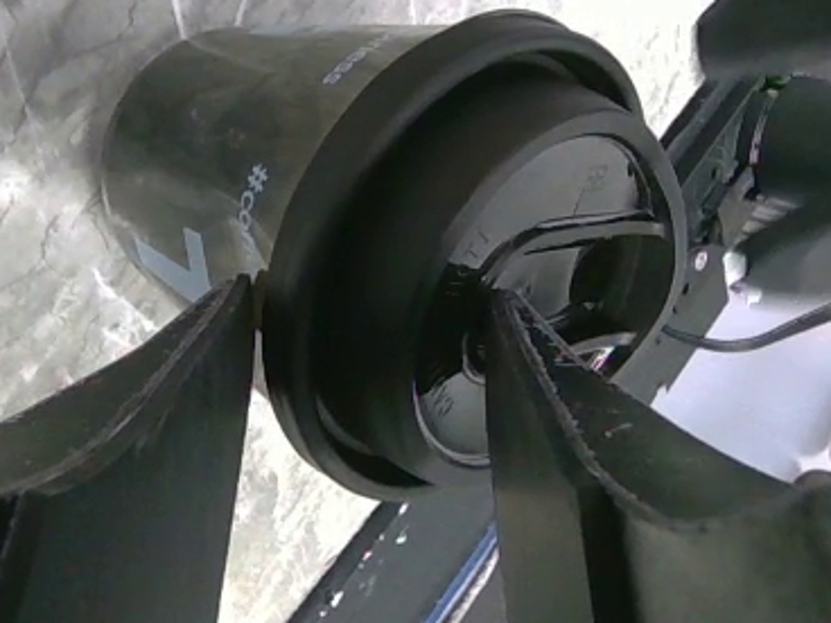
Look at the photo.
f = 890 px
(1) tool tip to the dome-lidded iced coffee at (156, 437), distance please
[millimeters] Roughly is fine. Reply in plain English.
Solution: I don't see the dome-lidded iced coffee anywhere in the frame.
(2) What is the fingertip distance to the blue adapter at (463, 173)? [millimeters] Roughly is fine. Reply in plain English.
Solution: There isn't a blue adapter in this view.
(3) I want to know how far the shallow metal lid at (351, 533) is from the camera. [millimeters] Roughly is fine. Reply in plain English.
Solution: I don't see a shallow metal lid.
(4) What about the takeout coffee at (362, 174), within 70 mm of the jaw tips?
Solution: yes
